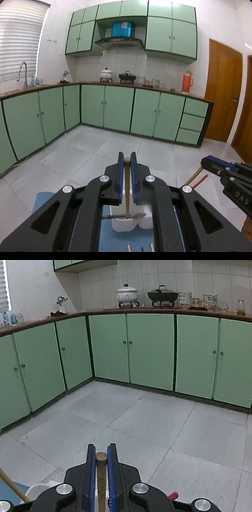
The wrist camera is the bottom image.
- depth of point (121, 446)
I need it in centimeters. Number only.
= 126.6
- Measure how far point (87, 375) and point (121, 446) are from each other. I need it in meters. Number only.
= 1.130
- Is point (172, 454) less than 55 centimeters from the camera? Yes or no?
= No
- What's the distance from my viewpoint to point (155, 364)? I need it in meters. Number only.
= 1.837
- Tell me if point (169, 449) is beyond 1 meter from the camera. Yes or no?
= Yes
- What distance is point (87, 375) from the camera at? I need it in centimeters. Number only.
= 219.1
